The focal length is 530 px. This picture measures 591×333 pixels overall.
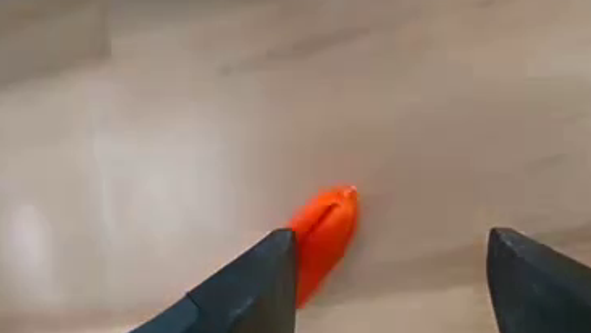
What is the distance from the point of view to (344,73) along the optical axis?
11.2cm

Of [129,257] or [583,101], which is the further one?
[129,257]

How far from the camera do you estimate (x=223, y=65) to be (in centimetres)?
11.8

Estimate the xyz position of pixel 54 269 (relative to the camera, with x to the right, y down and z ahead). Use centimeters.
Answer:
(-6.2, 2.6, 14.3)

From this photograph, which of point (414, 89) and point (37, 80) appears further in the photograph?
point (37, 80)

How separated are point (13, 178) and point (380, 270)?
9.4cm

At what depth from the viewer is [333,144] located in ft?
0.38

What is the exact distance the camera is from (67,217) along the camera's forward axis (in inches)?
5.43

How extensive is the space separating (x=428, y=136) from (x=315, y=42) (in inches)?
1.23

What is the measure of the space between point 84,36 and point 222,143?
0.129ft

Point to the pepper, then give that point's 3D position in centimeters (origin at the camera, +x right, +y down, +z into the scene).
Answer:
(322, 233), at (0.6, 1.5, 11.6)

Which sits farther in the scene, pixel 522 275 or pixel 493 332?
pixel 493 332

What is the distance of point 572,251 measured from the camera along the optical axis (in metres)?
0.11

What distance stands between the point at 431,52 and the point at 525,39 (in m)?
0.02

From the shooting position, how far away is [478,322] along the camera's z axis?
0.12 m

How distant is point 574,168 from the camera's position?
0.10 m

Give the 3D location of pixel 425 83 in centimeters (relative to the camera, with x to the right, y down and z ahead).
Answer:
(2.8, -1.8, 10.8)

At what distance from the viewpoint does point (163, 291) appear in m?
0.14
